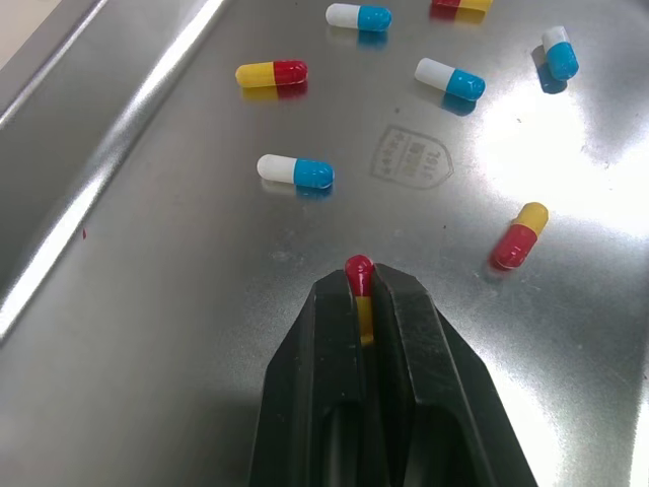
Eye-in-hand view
Coming at the glossy red-yellow capsule seen at (514, 246) from the side opposite the blue-white capsule seen at (375, 19): is that the left or right in the camera image? right
If the blue-white capsule seen at (375, 19) and the glossy red-yellow capsule seen at (514, 246) were packed into a tray keeping their left-to-right order from the photo, which end would the glossy red-yellow capsule seen at (514, 246) go in, left or right? right
Rejecting the object shown higher in the frame, which of the glossy red-yellow capsule seen at (514, 246) or the blue-white capsule seen at (375, 19) would be chosen? the glossy red-yellow capsule
